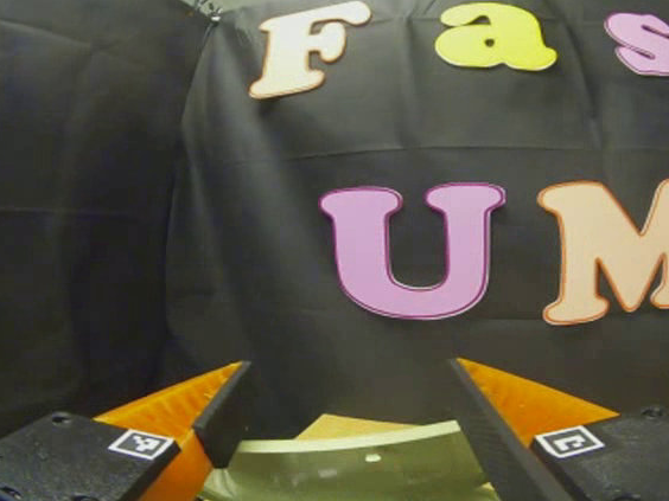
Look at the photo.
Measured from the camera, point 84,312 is five hundred twenty-nine millimetres away.
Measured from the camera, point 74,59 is four hundred eighty-five millimetres away.
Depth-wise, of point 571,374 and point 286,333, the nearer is point 571,374.
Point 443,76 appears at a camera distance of six hundred sixteen millimetres.
